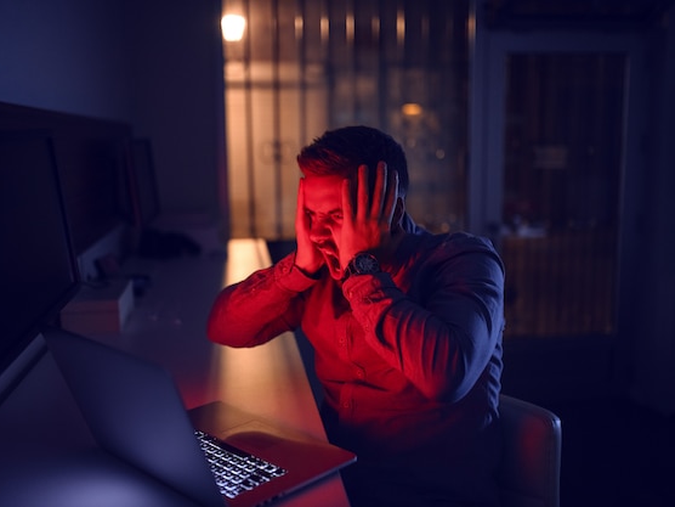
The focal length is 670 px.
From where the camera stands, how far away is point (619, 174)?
4101 millimetres

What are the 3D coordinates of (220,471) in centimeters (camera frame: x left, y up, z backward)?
(20, -36, -112)

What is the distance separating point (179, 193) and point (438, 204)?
5.44ft

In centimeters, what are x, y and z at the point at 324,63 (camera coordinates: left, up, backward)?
(8, 117, -416)

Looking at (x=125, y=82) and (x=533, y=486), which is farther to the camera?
(x=125, y=82)

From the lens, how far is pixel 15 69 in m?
1.85

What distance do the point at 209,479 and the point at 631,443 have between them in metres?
3.11

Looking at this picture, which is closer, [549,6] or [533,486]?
[533,486]

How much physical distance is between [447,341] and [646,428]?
2.95 m

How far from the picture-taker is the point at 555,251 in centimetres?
427

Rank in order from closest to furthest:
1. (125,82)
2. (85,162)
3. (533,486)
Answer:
(533,486) → (85,162) → (125,82)

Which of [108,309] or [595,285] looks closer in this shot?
[108,309]

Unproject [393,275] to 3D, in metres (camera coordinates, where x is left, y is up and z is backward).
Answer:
(-0.13, -0.05, -1.54)

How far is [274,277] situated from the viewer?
164 cm

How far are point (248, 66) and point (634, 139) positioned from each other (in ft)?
7.76

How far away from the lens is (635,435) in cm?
357

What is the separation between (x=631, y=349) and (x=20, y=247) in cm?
389

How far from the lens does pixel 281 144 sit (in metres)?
4.21

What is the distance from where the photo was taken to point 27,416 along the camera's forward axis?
139cm

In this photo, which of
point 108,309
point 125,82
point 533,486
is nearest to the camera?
point 533,486

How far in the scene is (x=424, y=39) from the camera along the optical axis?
4.19 metres

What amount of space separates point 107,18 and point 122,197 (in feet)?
3.67

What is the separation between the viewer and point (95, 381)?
108cm
